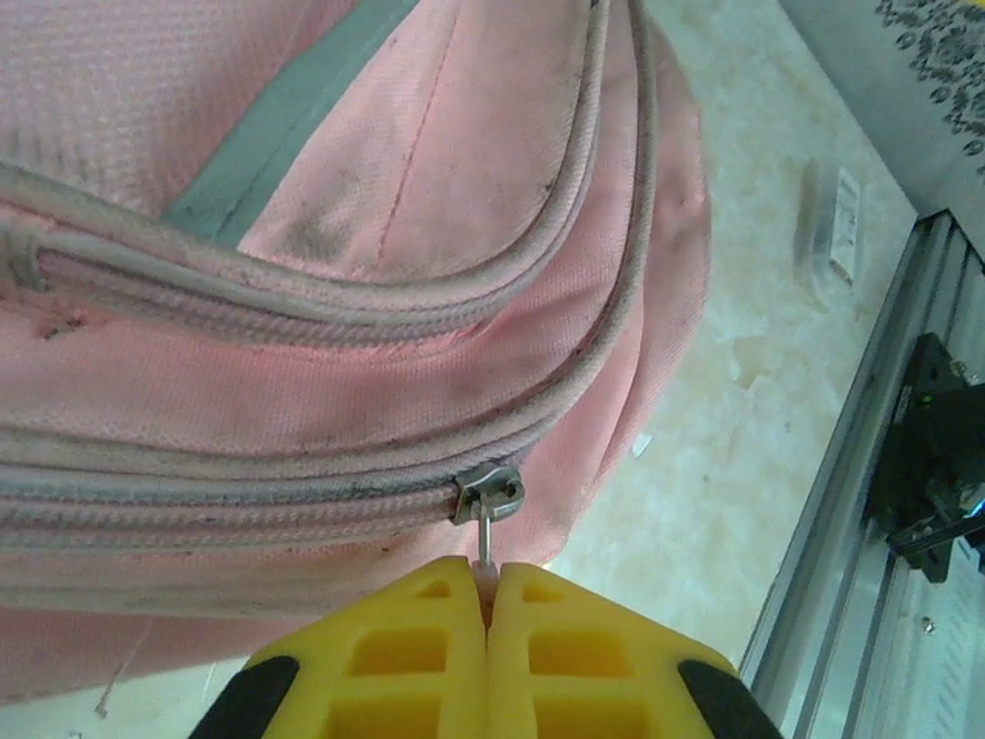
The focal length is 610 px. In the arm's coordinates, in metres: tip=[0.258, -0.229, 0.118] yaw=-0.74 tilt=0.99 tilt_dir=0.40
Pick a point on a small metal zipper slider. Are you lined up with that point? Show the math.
Small metal zipper slider: pixel (490, 496)
Spot straight below the gripper: (293, 613)
Gap right in the image ≈ 0.000 m
Gap up in the image ≈ 0.015 m
Image right, in the arm's axes = (cos(yaw), sin(yaw)) = (cos(-0.74), sin(-0.74)) = (0.738, -0.674)
Image up, in the arm's axes = (-sin(yaw), cos(yaw)) = (0.674, 0.738)
Move = gap right × image right + gap up × image up = 0.000 × (0.738, -0.674) + 0.015 × (0.674, 0.738) = (0.010, 0.011) m
Goal = tip + move = (0.258, -0.229) + (0.010, 0.011) = (0.268, -0.218) m
Distance to move = √(0.010² + 0.011²) = 0.015 m
Lined up (within 0.02 m)? 0.015 < 0.02, so yes
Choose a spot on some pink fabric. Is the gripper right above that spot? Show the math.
Pink fabric: pixel (176, 391)
Spot straight below the gripper: (293, 613)
Gap right in the image ≈ -0.048 m
Gap up in the image ≈ 0.028 m
Image right, in the arm's axes = (cos(yaw), sin(yaw)) = (cos(-0.74), sin(-0.74)) = (0.738, -0.674)
Image up, in the arm's axes = (-sin(yaw), cos(yaw)) = (0.674, 0.738)
Move = gap right × image right + gap up × image up = -0.048 × (0.738, -0.674) + 0.028 × (0.674, 0.738) = (-0.017, 0.053) m
Goal = tip + move = (0.258, -0.229) + (-0.017, 0.053) = (0.241, -0.176) m
Distance to move = √((-0.017)² + 0.053²) = 0.056 m
Lined up (within 0.02 m)? 0.056 ≥ 0.02, so no
